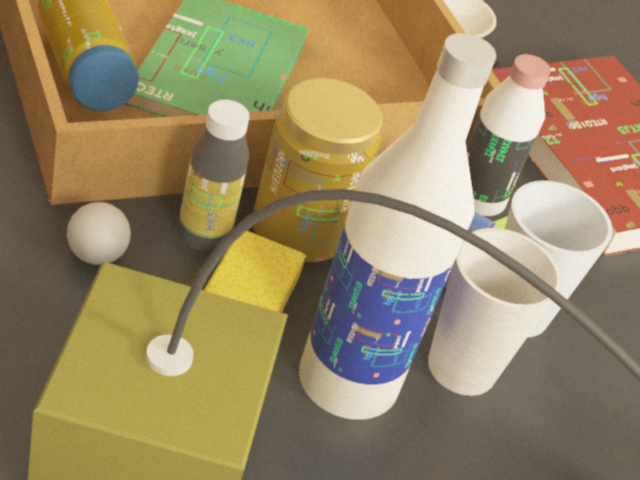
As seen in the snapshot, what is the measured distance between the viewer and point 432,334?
3.066ft

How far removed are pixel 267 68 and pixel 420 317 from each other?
390 mm

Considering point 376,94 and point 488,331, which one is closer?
point 488,331

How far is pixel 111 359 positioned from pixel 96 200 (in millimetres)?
268

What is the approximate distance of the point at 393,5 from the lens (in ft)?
4.00

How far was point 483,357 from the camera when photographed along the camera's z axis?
2.820 feet

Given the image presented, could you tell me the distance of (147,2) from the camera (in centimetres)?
116.2

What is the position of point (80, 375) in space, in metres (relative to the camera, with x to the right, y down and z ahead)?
(-0.141, 0.080, 0.705)

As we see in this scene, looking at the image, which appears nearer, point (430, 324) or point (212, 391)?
point (212, 391)

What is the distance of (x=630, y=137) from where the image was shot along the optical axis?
113.0 centimetres

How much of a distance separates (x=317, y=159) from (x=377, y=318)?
0.497 feet

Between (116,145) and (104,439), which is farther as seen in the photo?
(116,145)

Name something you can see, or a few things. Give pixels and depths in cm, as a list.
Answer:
- bottle (397, 247): 73.9 cm
- book (217, 60): 109.4 cm

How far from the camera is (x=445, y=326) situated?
867mm

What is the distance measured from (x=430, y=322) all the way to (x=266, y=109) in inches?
9.97

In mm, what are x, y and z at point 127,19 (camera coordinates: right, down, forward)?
(-183, -209, 1136)

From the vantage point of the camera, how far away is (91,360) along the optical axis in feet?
2.34

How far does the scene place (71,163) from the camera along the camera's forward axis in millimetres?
921
